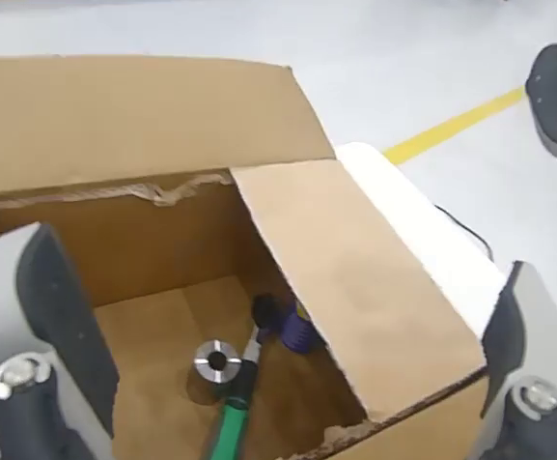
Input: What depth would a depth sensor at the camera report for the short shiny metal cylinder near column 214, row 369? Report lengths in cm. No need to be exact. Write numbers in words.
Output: forty centimetres
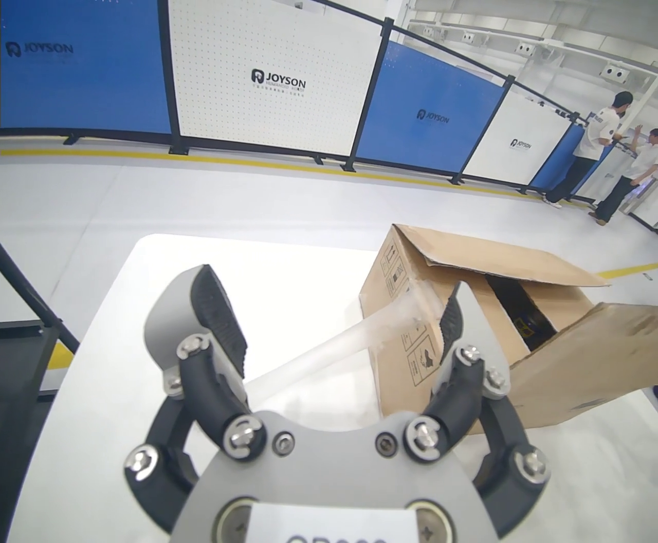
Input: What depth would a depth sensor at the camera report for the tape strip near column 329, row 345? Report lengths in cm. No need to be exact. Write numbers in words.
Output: twenty-six centimetres
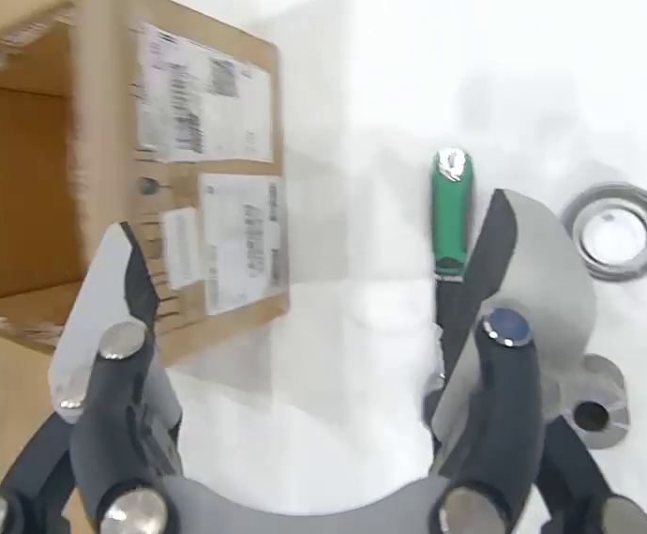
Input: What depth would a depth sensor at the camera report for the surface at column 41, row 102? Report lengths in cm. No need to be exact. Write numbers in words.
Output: fifty-one centimetres
